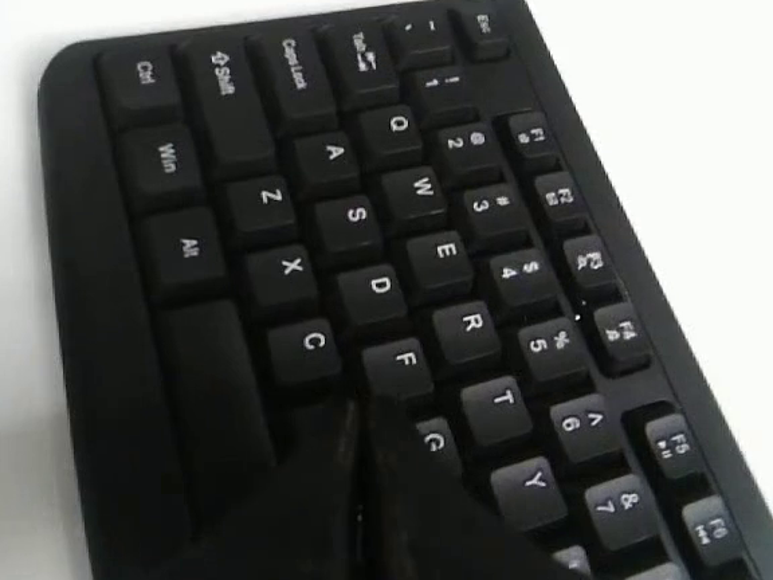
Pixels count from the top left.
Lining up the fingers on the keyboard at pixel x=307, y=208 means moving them 0.012 metres to the left and 0.037 metres up.
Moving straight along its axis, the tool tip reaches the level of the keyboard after 0.056 metres.
